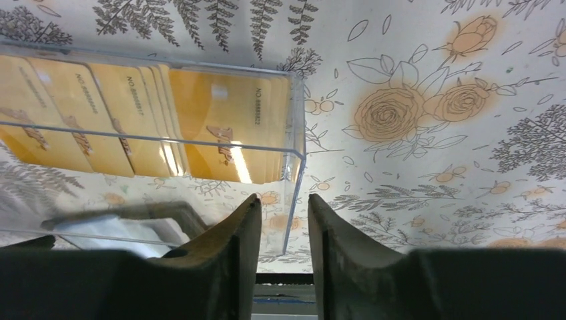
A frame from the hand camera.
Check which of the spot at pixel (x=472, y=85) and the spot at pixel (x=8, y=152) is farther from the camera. the spot at pixel (x=8, y=152)
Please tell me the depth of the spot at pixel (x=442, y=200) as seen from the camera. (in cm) 23.2 cm
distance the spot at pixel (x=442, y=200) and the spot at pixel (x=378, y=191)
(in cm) 5.4 cm
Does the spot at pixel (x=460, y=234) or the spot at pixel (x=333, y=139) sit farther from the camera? the spot at pixel (x=460, y=234)
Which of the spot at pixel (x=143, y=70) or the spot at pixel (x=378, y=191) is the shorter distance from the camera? the spot at pixel (x=143, y=70)
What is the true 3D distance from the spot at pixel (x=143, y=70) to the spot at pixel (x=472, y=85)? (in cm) 17.7 cm
